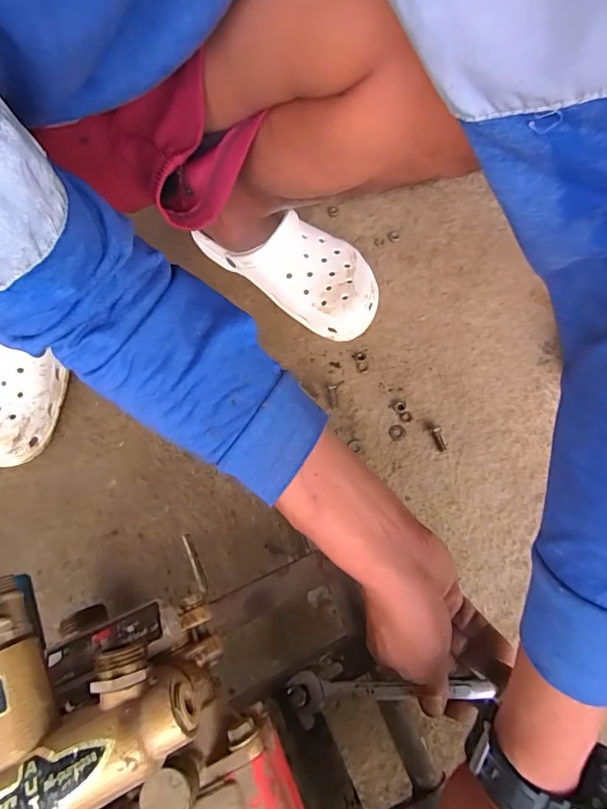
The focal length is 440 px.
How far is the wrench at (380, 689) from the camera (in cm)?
34.2
